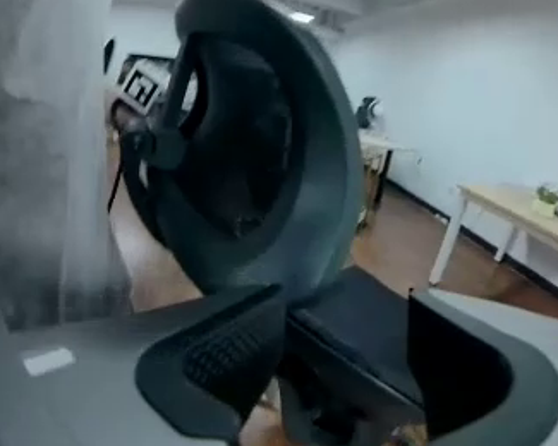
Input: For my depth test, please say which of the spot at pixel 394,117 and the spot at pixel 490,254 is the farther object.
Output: The spot at pixel 394,117.
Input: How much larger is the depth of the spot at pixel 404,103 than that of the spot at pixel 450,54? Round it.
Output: ~3 feet.
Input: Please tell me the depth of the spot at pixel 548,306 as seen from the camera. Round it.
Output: ~4 feet.
